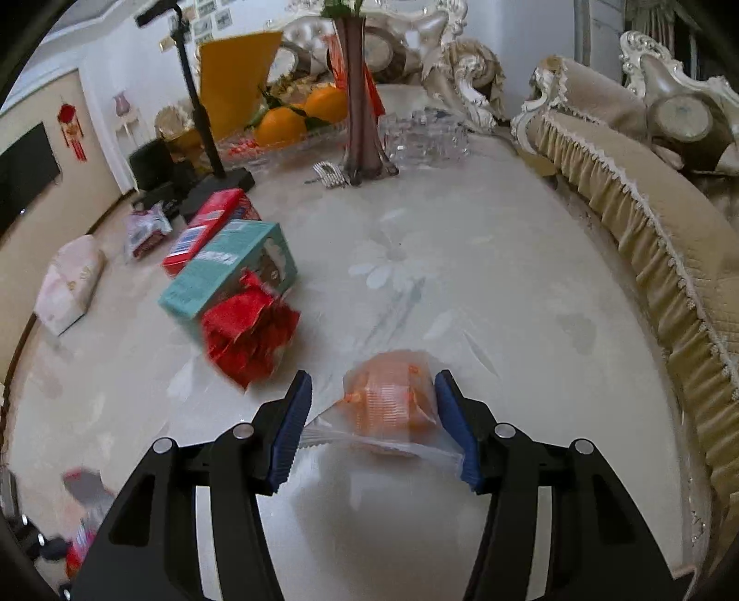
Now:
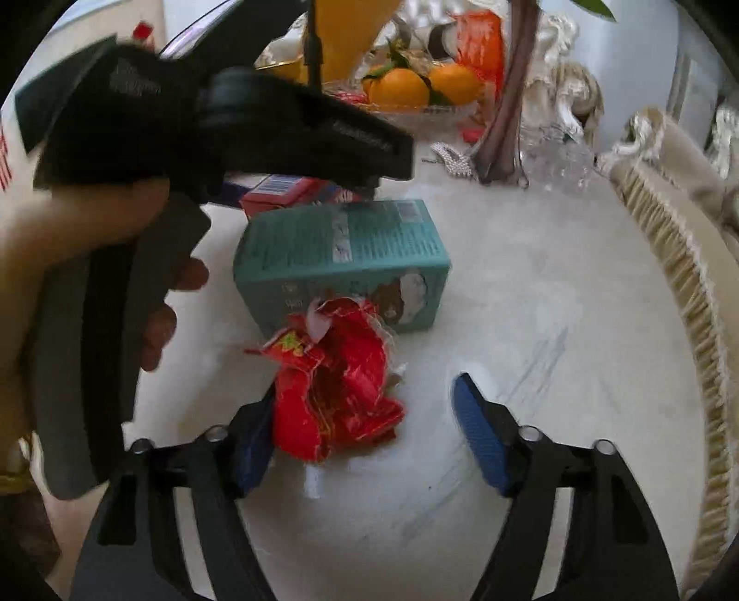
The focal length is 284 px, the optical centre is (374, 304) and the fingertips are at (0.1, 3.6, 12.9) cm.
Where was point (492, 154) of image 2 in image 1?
[357, 157]
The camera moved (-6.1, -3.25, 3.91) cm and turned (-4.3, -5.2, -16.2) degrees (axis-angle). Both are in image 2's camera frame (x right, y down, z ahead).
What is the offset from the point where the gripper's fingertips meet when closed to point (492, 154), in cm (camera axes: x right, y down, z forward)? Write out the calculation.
Same point in image 1: (357, 157)
Lens distortion: too large to triangulate
Depth ≈ 25.2 cm
Right of the camera ≈ 12.5 cm
Down from the camera ≈ -15.8 cm
From the fingertips = (right, down, depth) − fingertips = (12.5, -15.8, 25.2) − (0.1, 3.6, 12.9) = (12.4, -19.4, 12.3) cm
Would closing now pinch that exact spot? no
